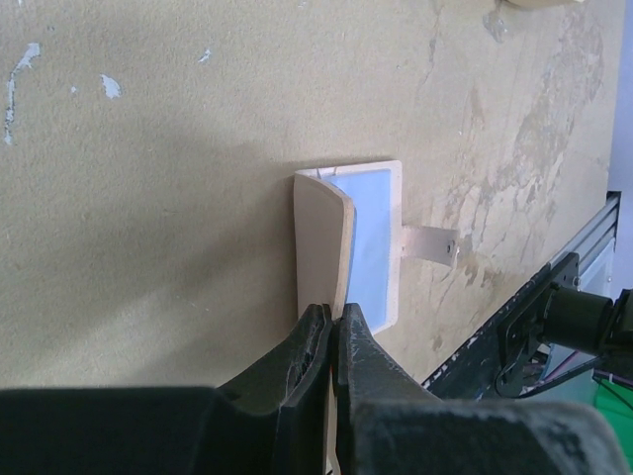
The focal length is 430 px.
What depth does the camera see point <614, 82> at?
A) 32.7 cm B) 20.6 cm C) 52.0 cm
C
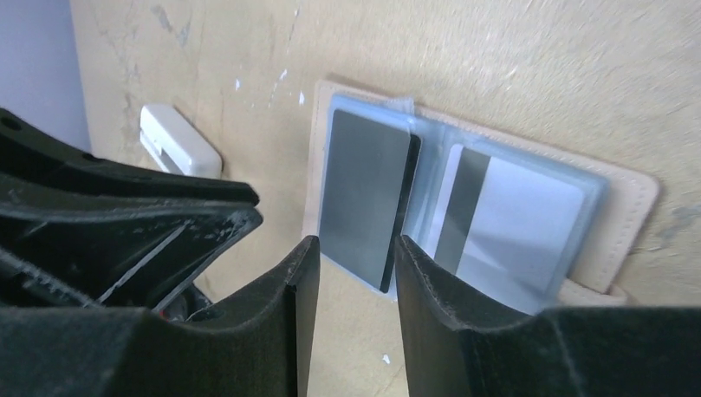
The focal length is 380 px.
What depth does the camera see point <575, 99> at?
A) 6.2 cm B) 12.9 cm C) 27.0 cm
B
